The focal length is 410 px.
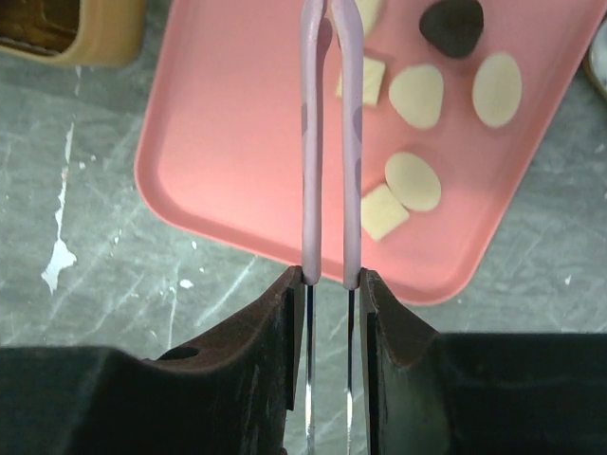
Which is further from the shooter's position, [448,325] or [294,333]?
[448,325]

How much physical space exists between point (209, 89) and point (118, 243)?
0.117 metres

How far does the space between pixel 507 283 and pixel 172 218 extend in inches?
9.05

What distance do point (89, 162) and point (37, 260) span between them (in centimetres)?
7.8

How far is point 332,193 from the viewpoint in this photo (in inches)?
10.20

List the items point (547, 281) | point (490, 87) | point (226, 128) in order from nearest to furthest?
point (490, 87)
point (226, 128)
point (547, 281)

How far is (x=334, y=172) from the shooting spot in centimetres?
25.5

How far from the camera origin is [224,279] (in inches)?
11.24

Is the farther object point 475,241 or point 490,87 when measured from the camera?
point 475,241

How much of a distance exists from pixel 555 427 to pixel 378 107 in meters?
0.232

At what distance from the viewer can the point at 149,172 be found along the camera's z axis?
10.23 inches

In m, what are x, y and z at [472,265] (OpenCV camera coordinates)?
(0.111, 0.025, 0.259)

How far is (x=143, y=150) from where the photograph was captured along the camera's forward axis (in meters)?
0.249

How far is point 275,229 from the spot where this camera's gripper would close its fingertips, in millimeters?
126

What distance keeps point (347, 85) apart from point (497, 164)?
0.532 ft

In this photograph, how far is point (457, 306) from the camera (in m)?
0.284

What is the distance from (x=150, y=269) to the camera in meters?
0.286

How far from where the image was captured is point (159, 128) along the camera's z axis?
0.252 m

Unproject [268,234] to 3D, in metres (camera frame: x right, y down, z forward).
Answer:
(-0.022, 0.005, 0.272)

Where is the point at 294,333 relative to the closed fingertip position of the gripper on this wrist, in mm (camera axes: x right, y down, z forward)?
(-14, 12, -29)

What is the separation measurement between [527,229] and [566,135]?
0.066 metres

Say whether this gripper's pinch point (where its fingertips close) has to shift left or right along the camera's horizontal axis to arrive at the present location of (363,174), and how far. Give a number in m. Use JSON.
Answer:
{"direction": "right", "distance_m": 0.027}

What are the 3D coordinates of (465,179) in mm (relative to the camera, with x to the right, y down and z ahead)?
(103, -30, 251)

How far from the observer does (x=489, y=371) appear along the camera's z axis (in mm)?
31

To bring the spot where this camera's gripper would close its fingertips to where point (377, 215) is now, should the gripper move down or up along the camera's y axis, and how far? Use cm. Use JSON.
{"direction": "up", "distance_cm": 2.5}

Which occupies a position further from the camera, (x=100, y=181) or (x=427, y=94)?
(x=100, y=181)

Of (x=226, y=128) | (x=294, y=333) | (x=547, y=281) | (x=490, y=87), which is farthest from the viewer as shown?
(x=547, y=281)
